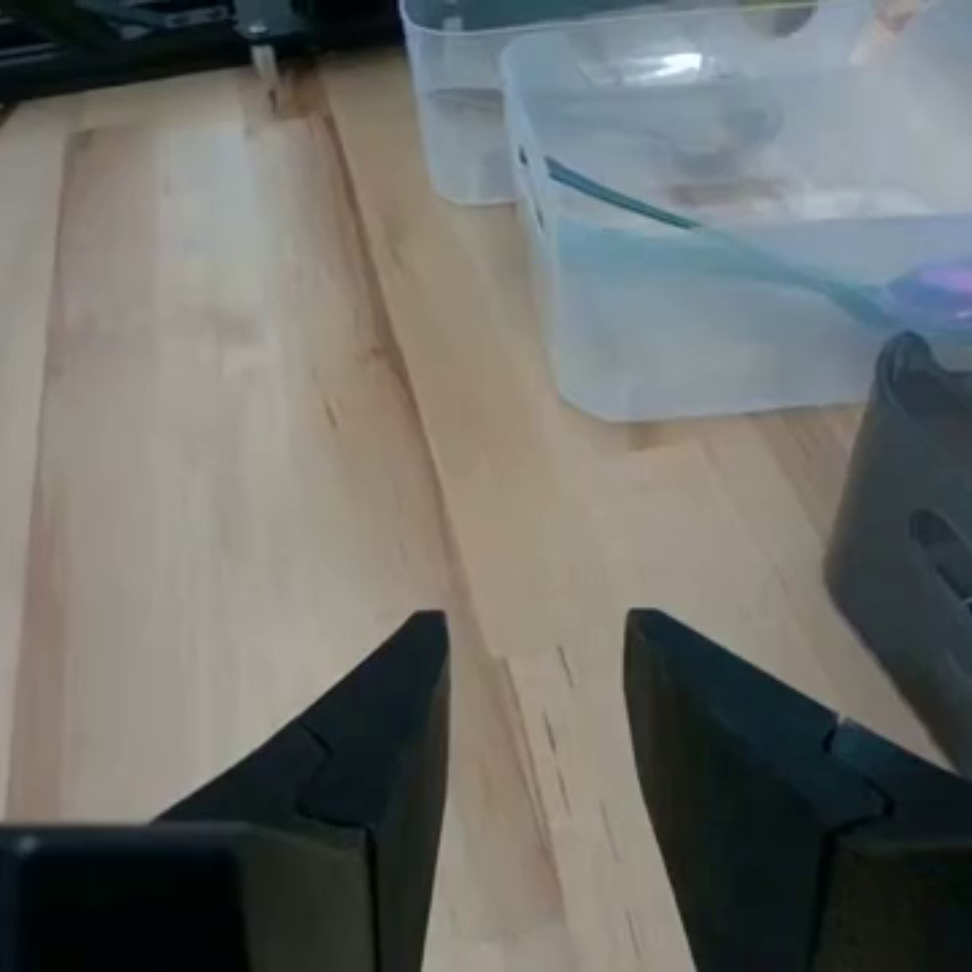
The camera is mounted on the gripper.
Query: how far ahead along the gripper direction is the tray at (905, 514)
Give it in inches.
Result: 4.2 inches forward.
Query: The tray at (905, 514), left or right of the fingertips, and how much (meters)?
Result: Probably 0.099 meters to the right.
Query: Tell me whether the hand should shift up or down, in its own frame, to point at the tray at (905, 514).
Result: It's down.
